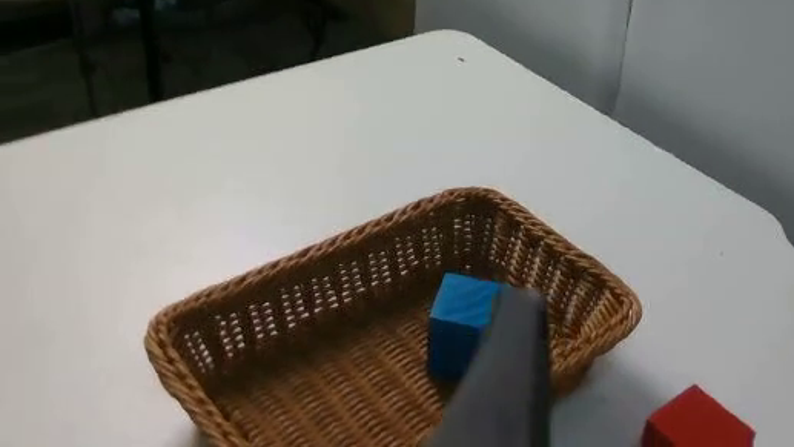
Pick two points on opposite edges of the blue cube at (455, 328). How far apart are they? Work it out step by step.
True size ≈ 7.2 cm
Edge pixels: (439, 378), (472, 278)
Size in pixels = √((472 − 439)² + (378 − 278)²) = 105 px
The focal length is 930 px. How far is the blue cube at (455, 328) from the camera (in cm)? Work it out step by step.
Depth = focal length × true size ÷ size in pixels = 930 × 7.2 ÷ 105 = 63.8 cm
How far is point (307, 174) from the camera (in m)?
0.88
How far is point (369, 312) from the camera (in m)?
0.71
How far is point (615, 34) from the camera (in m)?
1.06
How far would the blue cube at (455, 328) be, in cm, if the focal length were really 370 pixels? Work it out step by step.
Depth = focal length × true size ÷ size in pixels = 370 × 7.2 ÷ 105 = 25.4 cm
